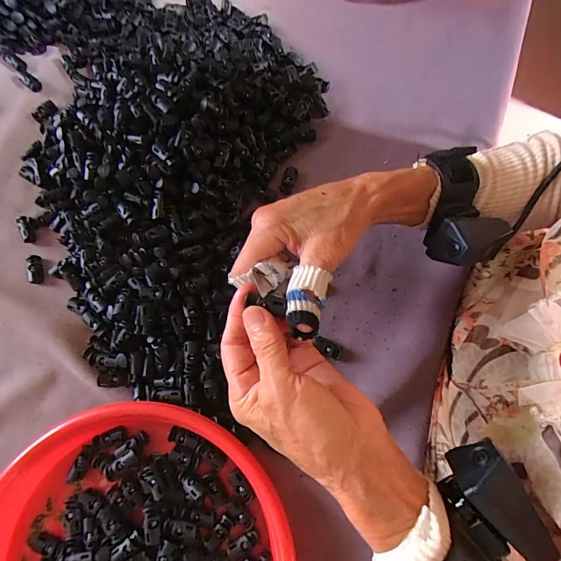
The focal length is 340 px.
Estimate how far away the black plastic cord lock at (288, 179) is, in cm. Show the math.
Endpoints: (294, 166), (283, 195)
Real size ≈ 3.2 cm
Size in pixels = √((294 - 283)² + (195 - 166)²) = 31 px
Depth = focal length × real size / size in pixels = 340 × 3.2 / 31 = 35.1 cm
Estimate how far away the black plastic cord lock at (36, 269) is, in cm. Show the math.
Endpoints: (34, 254), (36, 284)
Real size ≈ 2.9 cm
Size in pixels = √((36 - 34)² + (284 - 254)²) = 30 px
Depth = focal length × real size / size in pixels = 340 × 2.9 / 30 = 32.9 cm
